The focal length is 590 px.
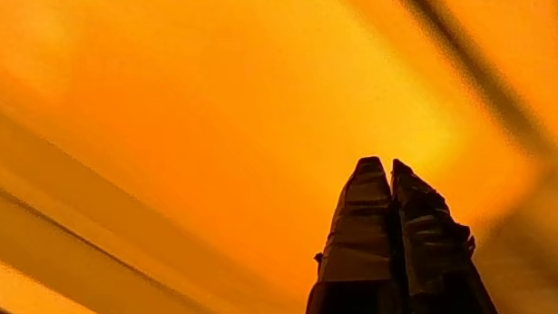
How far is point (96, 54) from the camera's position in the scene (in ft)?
1.122

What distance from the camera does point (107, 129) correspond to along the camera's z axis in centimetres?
35.6

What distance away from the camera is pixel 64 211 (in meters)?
0.338

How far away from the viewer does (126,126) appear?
35.8 cm

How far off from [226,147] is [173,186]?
4.1 cm

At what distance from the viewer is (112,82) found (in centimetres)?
34.9

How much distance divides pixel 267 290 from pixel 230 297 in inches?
1.21

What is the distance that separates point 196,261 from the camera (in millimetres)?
382

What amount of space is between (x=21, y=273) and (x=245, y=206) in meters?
0.156

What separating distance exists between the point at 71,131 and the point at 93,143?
0.046ft

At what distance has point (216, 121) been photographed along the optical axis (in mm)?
370

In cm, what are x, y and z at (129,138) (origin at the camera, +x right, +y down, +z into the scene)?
(-8.8, -1.0, 36.0)

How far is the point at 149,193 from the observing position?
373 millimetres

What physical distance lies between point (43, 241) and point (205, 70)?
13.3 cm

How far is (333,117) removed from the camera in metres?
0.388

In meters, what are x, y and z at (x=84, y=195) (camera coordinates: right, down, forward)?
(-0.112, 0.023, 0.351)

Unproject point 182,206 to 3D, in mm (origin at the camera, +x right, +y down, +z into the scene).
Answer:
(-61, 33, 381)

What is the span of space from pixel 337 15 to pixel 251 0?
5.3cm
